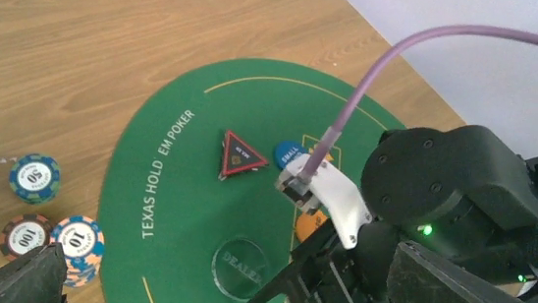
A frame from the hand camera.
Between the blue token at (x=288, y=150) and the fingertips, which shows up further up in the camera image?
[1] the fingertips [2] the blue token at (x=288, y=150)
2
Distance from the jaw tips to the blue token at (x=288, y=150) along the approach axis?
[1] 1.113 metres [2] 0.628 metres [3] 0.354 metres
3
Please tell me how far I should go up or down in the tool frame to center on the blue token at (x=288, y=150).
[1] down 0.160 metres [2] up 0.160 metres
1
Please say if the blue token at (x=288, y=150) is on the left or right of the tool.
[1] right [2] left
1
